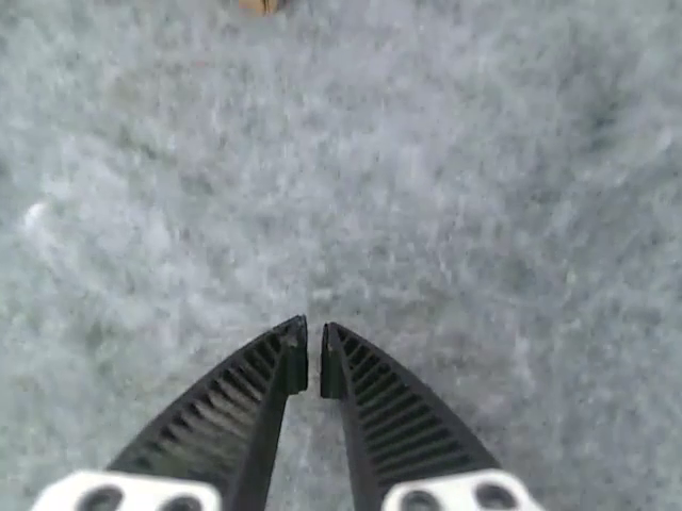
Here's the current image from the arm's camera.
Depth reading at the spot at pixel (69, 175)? Estimated at 0.137 meters.
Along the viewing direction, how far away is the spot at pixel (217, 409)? 0.095 meters.
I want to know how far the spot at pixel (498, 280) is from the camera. It's roughly 0.135 meters from the lens.
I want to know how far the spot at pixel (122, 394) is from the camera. The depth is 0.131 meters.
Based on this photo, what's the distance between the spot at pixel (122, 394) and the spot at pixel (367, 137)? That's roughly 0.099 meters.
